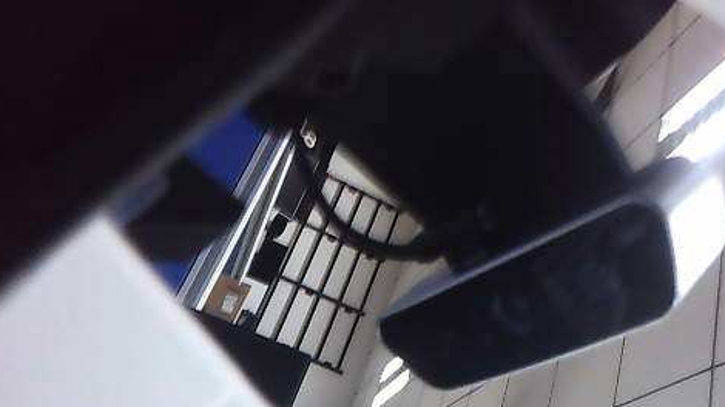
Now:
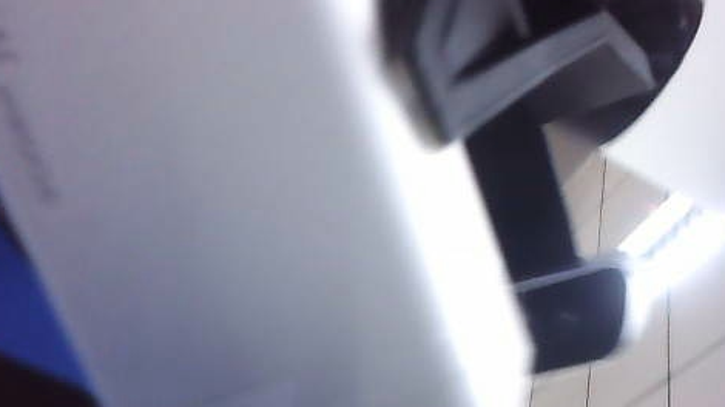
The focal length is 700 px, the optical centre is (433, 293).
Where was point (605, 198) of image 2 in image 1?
[675, 36]
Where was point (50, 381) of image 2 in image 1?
hidden
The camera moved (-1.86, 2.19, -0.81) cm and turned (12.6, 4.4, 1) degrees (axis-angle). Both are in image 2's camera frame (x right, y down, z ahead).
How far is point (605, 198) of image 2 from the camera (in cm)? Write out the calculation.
In image 1: (675, 36)
Lens distortion: small
With the camera's turn undone = (675, 36) rotated by (-12.6, -4.4, -1) degrees = (602, 200)
Disparity in x = 602 − 605 = -3 px, too small to triangulate
Estimated depth ≈ 361.9 cm
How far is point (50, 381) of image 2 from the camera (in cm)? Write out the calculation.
In image 1: hidden, so can't triangulate
Estimated depth ≈ 42.8 cm
